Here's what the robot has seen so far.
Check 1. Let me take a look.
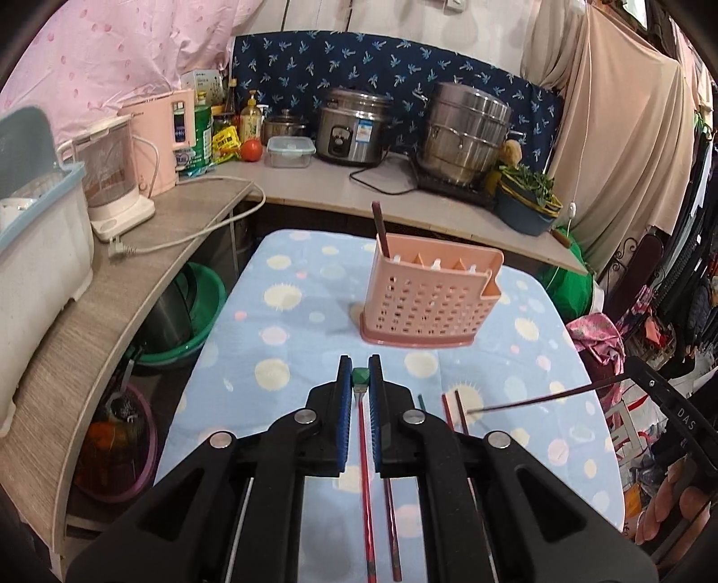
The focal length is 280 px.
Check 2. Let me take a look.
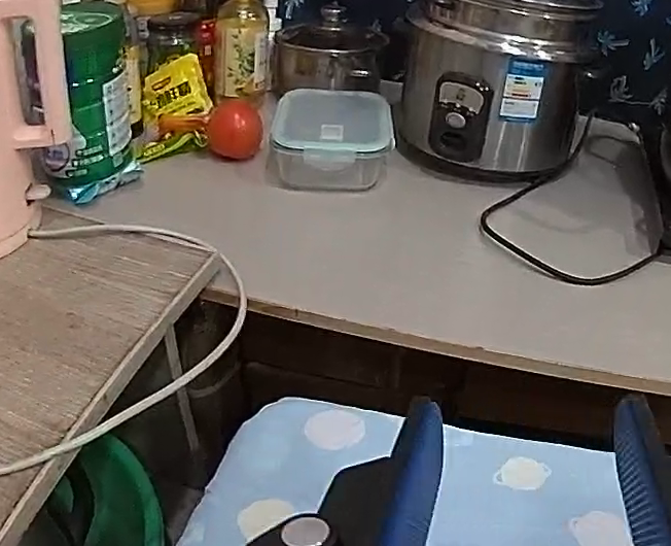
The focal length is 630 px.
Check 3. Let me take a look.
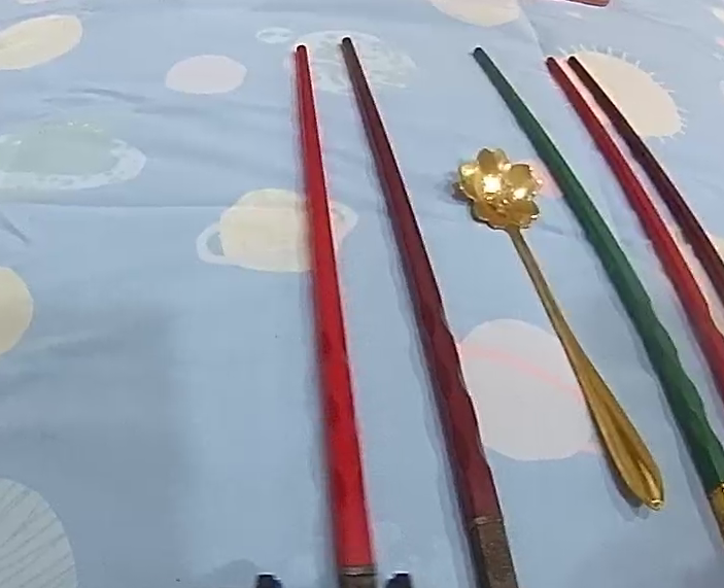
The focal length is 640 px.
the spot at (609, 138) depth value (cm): 23.2
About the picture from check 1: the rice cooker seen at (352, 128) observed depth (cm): 76.2
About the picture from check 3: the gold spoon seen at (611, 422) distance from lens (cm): 15.4
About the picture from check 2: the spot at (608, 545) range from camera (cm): 40.2
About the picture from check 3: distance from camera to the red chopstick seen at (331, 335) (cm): 15.9
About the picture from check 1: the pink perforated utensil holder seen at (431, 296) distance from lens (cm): 33.8
